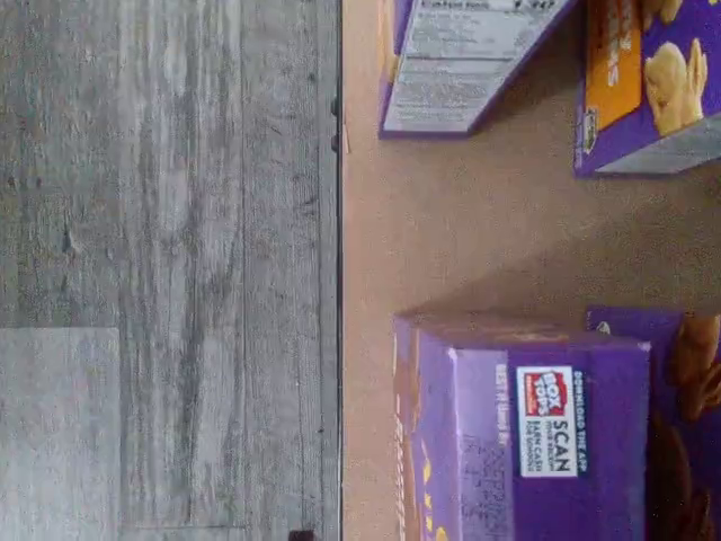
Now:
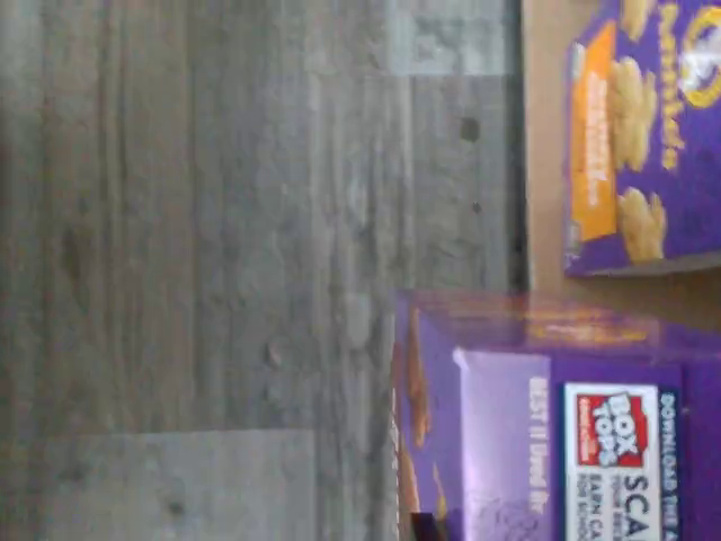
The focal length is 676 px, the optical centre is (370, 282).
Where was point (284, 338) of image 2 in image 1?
[85, 223]
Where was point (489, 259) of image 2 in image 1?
[324, 138]
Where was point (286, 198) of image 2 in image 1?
[89, 62]
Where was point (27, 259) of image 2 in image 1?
out of view
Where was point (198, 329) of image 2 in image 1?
out of view
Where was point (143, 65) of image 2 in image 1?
out of view
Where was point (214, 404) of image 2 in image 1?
[5, 296]
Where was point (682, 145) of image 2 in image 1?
out of view
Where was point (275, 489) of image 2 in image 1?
[74, 393]
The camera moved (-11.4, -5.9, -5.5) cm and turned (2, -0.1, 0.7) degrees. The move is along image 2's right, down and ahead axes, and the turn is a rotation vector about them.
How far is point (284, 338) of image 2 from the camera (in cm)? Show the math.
In image 1: (85, 223)
Lens distortion: small
With the camera's turn undone = (85, 223) rotated by (-2, 0.1, -0.7) degrees = (87, 250)
Disparity in x = 87 - 284 = -197 px
Pixels from centre = 87 - 370 = -283 px
Depth = (focal length × move right - pixels from centre × move ahead) / disparity = (676 × (-11.4) - (-283) × (-5.5)) / (-197) = (-7706.4 - 1556.5) / (-197) = -9262.9 / (-197) = 47.0 cm
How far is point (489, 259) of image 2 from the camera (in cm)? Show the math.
In image 1: (324, 138)
Lens distortion: small
With the camera's turn undone = (324, 138) rotated by (-2, 0.1, -0.7) degrees = (324, 163)
Disparity in x = 324 - 489 = -165 px
Pixels from centre = 324 - 370 = -46 px
Depth = (focal length × move right - pixels from centre × move ahead) / disparity = (676 × (-11.4) - (-46) × (-5.5)) / (-165) = (-7706.4 - 253) / (-165) = -7959.4 / (-165) = 48.2 cm
